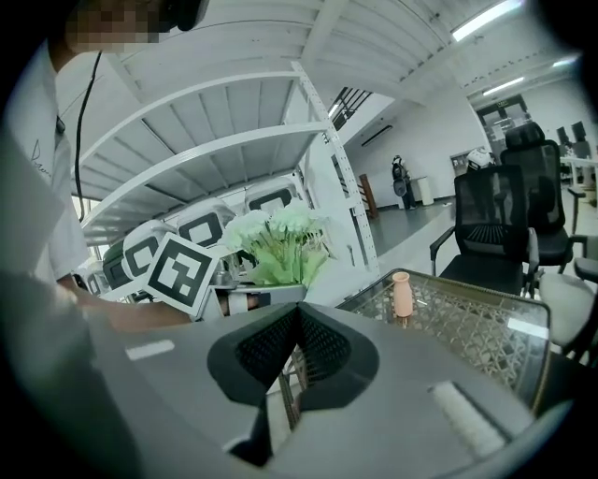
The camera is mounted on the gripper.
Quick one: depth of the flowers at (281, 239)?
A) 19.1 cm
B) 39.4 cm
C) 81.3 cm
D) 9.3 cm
A
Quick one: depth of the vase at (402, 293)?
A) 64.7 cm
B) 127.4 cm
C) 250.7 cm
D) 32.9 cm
D
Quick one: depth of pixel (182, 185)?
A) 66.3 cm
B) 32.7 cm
A
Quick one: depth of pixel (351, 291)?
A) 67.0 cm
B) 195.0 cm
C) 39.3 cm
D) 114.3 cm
A
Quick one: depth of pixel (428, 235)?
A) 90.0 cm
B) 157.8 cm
B
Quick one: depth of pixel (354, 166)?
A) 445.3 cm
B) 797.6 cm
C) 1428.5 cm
A
